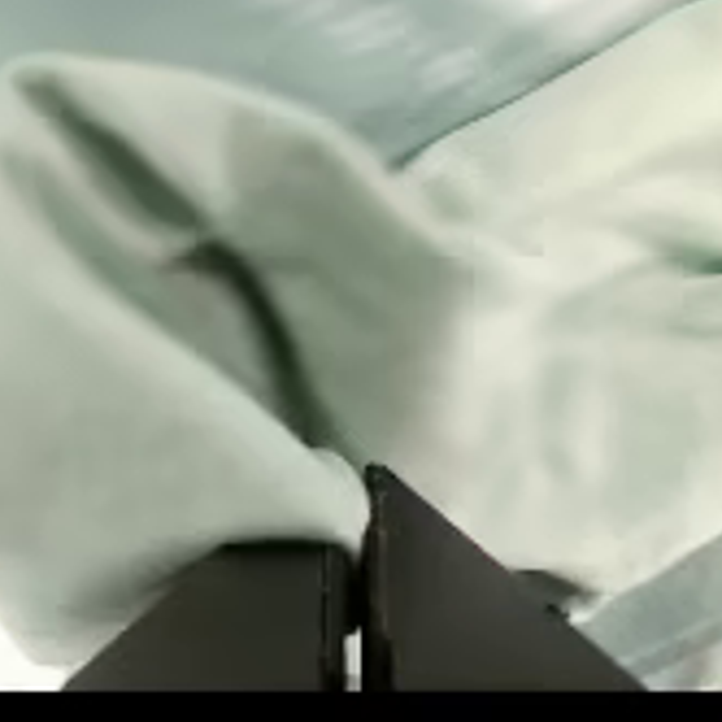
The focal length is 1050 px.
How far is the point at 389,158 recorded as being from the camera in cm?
27.1

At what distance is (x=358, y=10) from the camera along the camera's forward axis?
24.1 centimetres

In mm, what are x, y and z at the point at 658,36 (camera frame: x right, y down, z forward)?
(97, -105, 337)

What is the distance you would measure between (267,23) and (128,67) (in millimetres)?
36

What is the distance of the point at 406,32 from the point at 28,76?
0.331 feet

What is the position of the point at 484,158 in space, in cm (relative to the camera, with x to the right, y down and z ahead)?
(3.6, -5.9, 30.2)

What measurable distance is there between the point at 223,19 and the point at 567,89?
0.138m

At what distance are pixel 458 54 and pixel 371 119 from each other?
3.3 cm

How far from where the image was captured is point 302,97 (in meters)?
0.241

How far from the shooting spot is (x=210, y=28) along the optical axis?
21.4cm

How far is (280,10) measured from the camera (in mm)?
225

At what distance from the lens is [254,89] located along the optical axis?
0.230m

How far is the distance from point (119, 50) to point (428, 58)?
9.1 centimetres

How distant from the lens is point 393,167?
277 millimetres

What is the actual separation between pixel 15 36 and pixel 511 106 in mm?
160

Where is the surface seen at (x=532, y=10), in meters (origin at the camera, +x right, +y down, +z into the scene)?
(0.047, -0.097, 0.287)

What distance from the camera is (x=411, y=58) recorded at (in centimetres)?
26.1

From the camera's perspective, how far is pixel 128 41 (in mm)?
202
